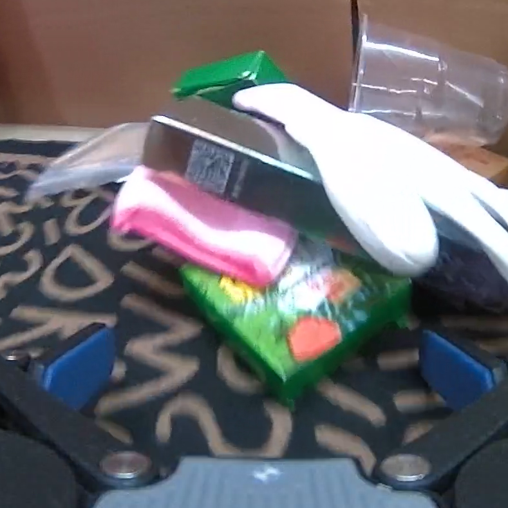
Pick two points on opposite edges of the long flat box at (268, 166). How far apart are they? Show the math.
Physical size ~ 3.3 cm
Endpoints: (251, 210), (284, 131)
Size in pixels = sqrt((284 - 251)**2 + (210 - 131)**2) = 86 px
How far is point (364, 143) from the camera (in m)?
0.17
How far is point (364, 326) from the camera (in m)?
0.16
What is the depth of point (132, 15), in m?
0.29
